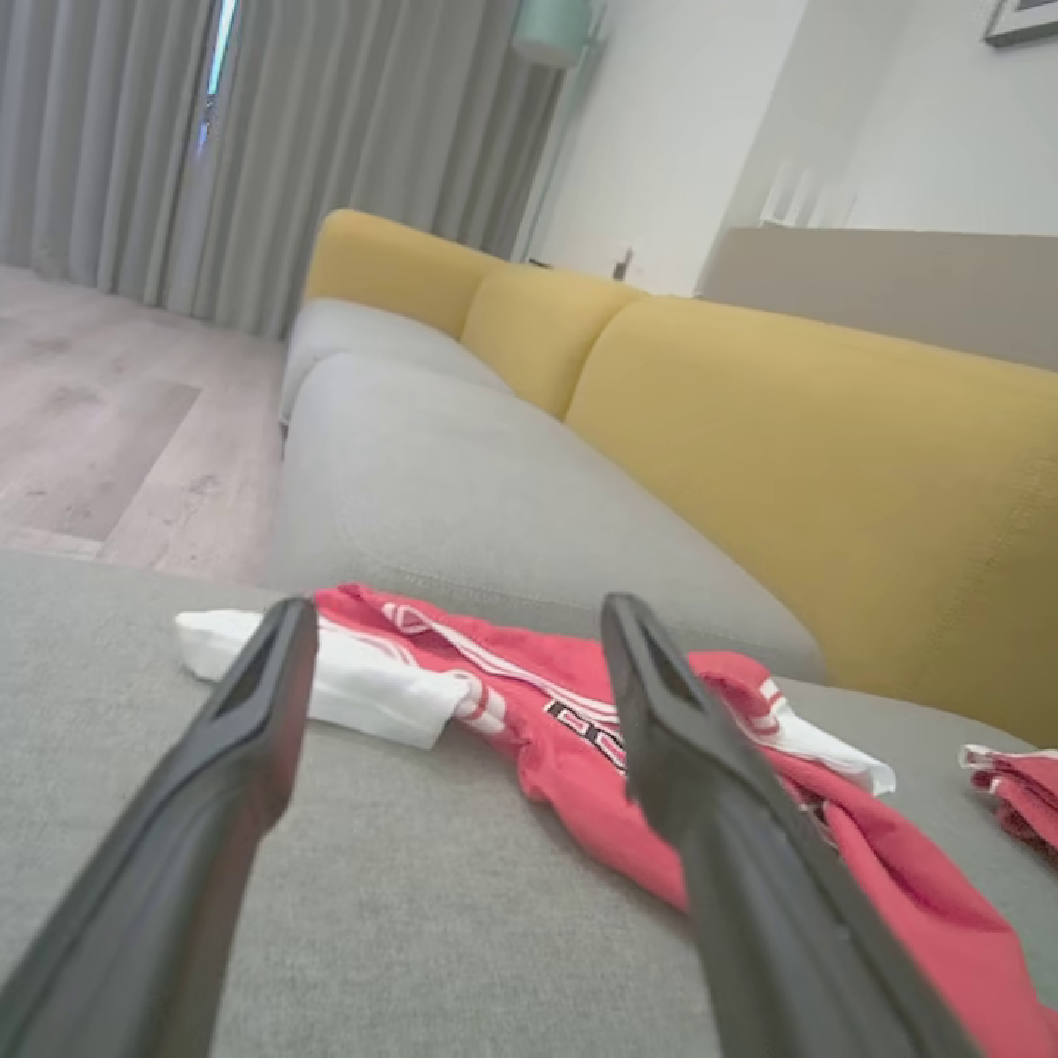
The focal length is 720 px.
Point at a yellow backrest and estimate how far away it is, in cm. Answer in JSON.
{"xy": [941, 490], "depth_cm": 74.2}
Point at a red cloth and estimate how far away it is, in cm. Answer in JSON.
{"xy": [575, 747], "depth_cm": 30.9}
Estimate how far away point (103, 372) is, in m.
2.080
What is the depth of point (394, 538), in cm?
65.9
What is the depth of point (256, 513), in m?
1.482
